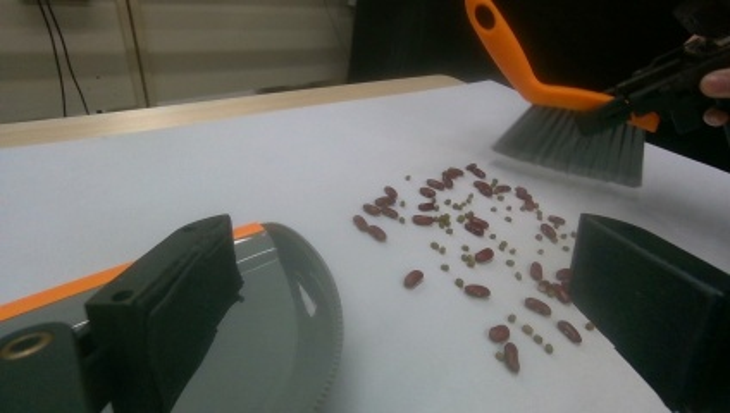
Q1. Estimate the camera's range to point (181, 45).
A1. 1294 mm

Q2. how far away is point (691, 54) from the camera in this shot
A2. 305 mm

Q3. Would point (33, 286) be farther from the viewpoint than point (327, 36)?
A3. No

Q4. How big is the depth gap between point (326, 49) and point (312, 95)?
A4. 1084 mm

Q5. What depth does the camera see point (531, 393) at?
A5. 188 mm

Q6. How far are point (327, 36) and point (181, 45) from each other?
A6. 588 mm

